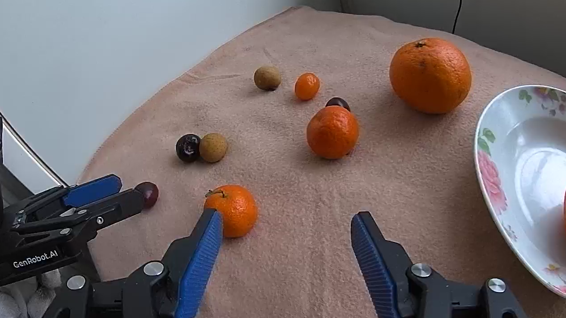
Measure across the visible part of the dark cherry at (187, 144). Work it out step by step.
Physical size ≈ 2.6 cm
Opposite edges: (186, 162), (188, 133)
Size in pixels = √((188 − 186)² + (162 − 133)²) = 29 px
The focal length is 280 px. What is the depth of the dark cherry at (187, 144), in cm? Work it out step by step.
Depth = focal length × physical size / size in pixels = 280 × 2.6 / 29 = 25.1 cm
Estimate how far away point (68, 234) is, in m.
0.12
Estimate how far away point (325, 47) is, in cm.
33.4
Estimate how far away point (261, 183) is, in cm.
21.5
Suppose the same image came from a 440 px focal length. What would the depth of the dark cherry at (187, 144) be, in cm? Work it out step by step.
Depth = focal length × physical size / size in pixels = 440 × 2.6 / 29 = 39.4 cm
